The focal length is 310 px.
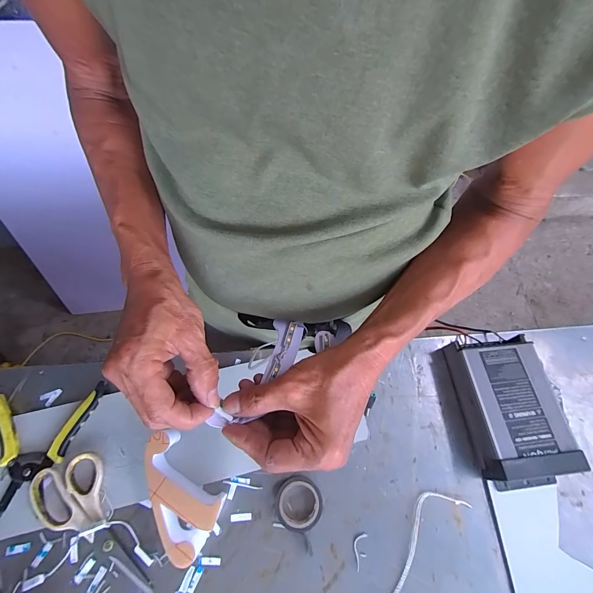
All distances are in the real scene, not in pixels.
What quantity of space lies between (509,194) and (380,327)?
164 millimetres

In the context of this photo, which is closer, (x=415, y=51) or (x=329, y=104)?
(x=415, y=51)

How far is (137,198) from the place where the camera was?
0.293 m

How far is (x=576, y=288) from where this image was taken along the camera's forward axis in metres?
1.392

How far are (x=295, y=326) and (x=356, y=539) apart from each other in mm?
286

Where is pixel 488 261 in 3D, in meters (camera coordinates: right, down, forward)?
(0.176, -0.032, 0.284)

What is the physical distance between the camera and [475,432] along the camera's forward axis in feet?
1.363

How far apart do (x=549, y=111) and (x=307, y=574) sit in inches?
18.97

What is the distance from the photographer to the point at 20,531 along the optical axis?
364 mm

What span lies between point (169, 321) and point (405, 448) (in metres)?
0.360

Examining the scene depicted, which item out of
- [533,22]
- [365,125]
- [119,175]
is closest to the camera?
[533,22]

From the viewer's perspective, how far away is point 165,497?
347 mm

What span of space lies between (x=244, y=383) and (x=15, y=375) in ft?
1.255

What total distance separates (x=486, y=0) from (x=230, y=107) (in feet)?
0.455

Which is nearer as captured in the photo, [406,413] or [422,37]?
[422,37]

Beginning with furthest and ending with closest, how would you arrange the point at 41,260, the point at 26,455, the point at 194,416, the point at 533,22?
1. the point at 41,260
2. the point at 26,455
3. the point at 194,416
4. the point at 533,22

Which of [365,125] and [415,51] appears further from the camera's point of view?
[365,125]

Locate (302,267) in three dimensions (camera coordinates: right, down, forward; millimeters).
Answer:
(5, -25, 262)

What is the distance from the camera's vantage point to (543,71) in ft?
0.478

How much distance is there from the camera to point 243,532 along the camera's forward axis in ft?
1.233

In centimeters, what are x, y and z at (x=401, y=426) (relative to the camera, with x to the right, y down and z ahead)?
(14.9, 18.4, 43.6)

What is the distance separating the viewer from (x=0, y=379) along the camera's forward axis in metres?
0.425

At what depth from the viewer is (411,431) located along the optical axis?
0.433 metres
